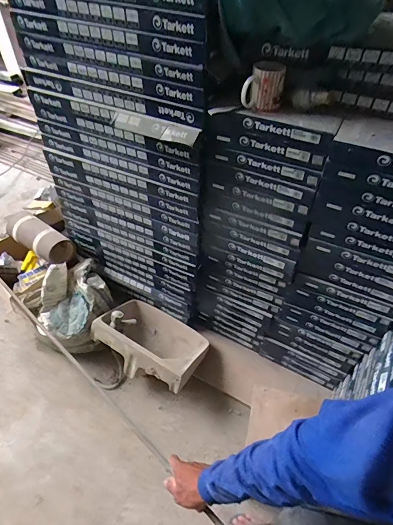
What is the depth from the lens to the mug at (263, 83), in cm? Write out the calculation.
Edges: (268, 61), (258, 111)
Actual size parallel to the image plane ≈ 12.3 cm
Size in the image = √((268 − 258)² + (111 − 61)²) = 51 px
Focal length ≈ 350 px
Distance = focal length × actual size / size in the image = 350 × 12.3 / 51 = 84.4 cm
